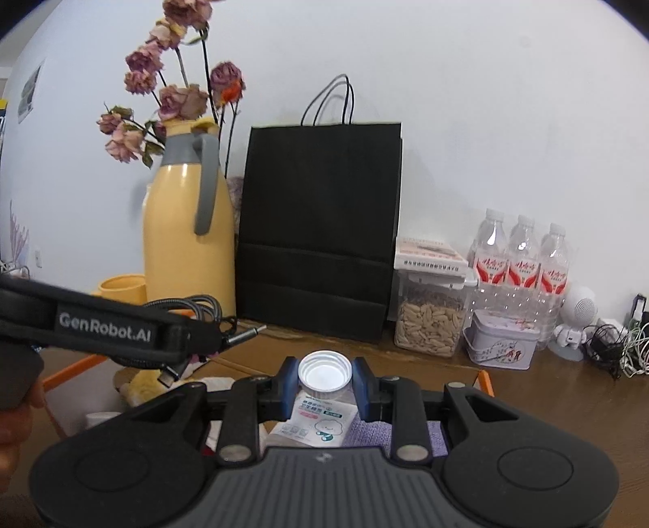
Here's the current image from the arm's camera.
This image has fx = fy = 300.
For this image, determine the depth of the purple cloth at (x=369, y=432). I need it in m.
About 0.204 meters.
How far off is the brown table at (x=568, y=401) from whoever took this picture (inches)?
About 11.5 inches.
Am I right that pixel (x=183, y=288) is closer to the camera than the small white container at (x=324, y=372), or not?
No.
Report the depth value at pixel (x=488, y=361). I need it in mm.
About 392 millimeters.
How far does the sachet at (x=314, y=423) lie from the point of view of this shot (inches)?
About 8.5 inches.
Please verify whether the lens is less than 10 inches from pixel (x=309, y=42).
No.
